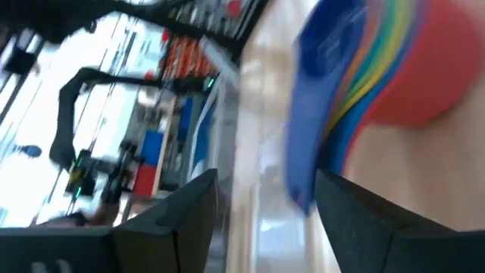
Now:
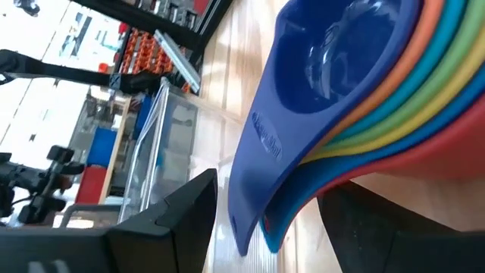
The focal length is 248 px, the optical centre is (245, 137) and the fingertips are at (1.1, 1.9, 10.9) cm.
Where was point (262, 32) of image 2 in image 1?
[291, 29]
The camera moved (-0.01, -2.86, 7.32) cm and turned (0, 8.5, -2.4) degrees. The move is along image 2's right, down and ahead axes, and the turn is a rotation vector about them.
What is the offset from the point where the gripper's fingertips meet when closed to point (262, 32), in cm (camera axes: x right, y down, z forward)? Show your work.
Match in image 1: (291, 29)
Lens distortion: small
Without the rotation = (291, 29) rotated by (0, -8.5, 2.4) degrees = (258, 32)
Parallax in x = 258 - 262 = -4 px, too small to triangulate
Estimated depth ~ 30.6 cm
Right of the camera ~ 2.2 cm
Down from the camera ~ -13.1 cm
From the fingertips = (right, down, depth) - fingertips = (2.2, -13.1, 30.6) - (1.1, 1.9, 10.9) = (1.1, -15.0, 19.7) cm
Between the fingers? no
